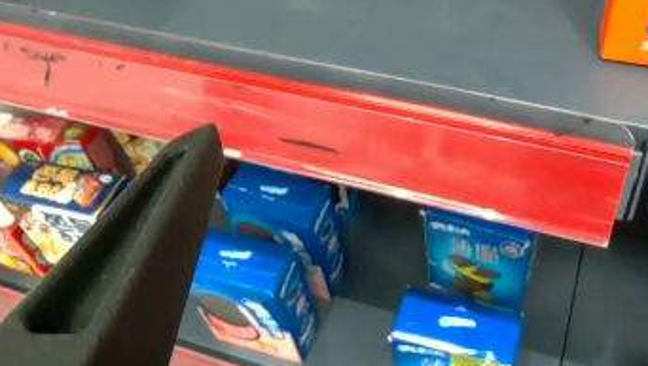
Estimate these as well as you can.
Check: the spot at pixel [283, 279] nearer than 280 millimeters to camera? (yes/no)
no
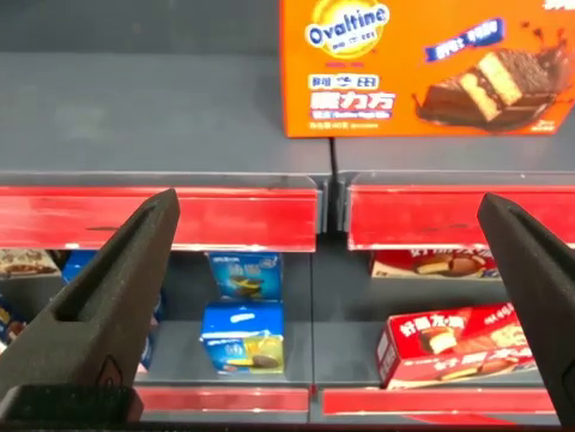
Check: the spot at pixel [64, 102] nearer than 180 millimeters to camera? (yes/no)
no
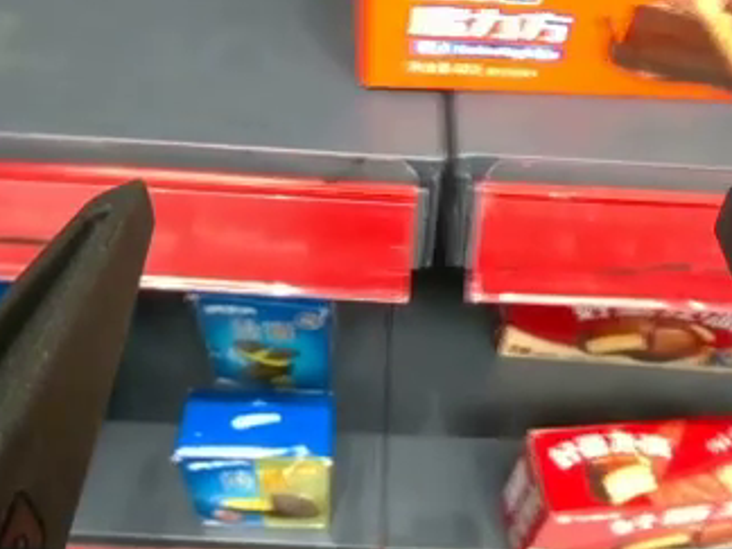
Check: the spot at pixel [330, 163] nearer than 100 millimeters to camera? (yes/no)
no
